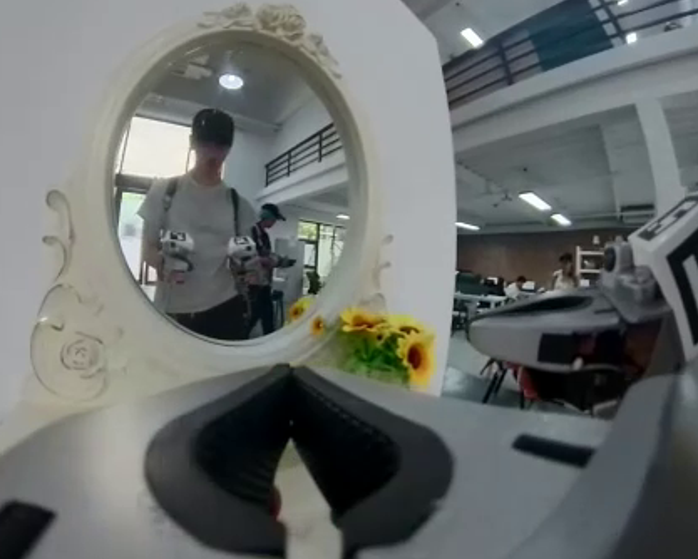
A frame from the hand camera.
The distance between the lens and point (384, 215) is 54.4 cm.
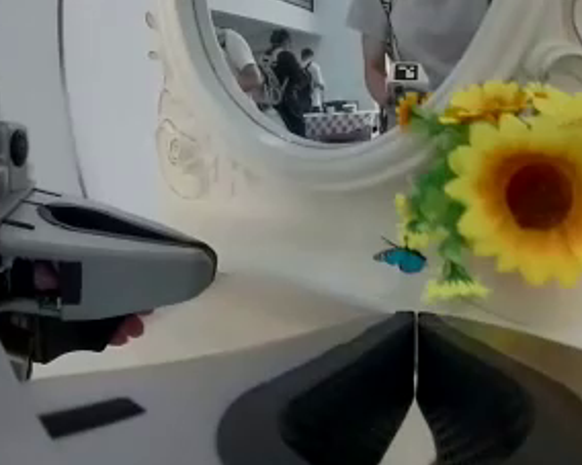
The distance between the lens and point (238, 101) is 43.9 cm.
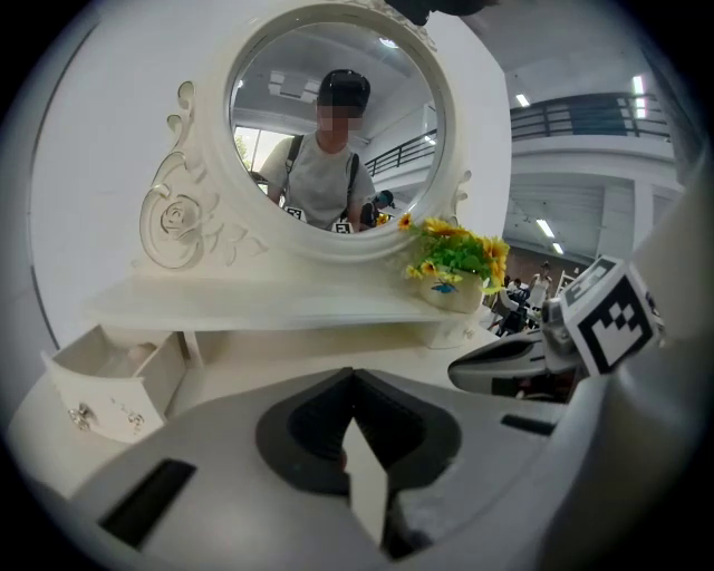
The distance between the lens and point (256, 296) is 21.4 cm.
